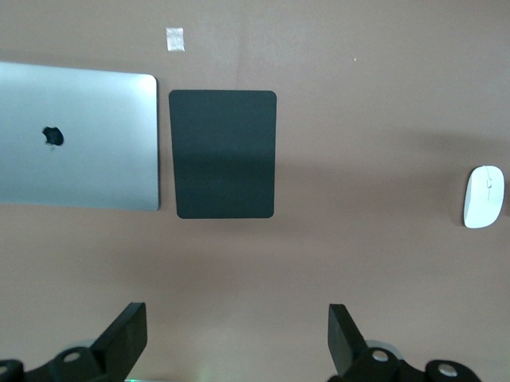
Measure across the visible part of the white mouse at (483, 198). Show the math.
Physical size ≈ 10.8 cm
Endpoints: (480, 226), (488, 166)
Apparent size = √((488 - 480)² + (226 - 166)²) = 61 px
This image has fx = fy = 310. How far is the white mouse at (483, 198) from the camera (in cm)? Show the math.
Distance from the camera = focal length · physical size / apparent size = 310 · 10.8 / 61 = 54.9 cm
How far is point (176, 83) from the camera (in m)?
0.459
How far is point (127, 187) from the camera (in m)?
0.493
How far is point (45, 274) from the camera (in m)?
0.542
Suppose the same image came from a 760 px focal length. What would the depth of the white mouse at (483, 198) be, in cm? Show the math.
Distance from the camera = focal length · physical size / apparent size = 760 · 10.8 / 61 = 134.6 cm
